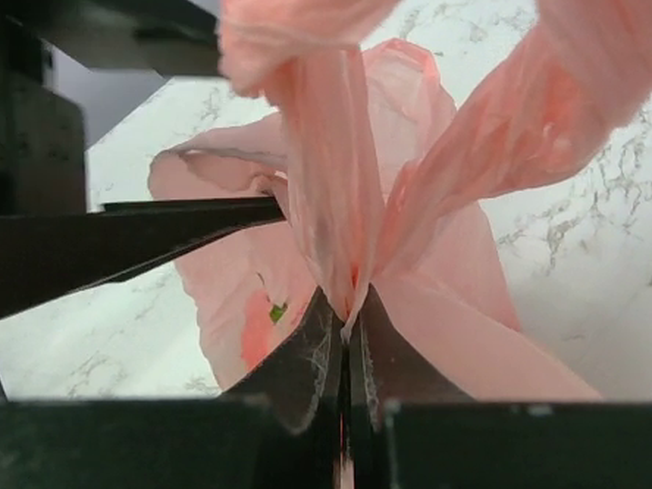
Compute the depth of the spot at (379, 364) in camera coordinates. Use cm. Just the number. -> 9
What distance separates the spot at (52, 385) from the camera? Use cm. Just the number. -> 54
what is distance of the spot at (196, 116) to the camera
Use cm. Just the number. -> 67
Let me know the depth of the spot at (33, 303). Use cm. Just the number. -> 12
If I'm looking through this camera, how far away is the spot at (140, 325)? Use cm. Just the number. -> 54
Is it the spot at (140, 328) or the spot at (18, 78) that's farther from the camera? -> spot at (140, 328)
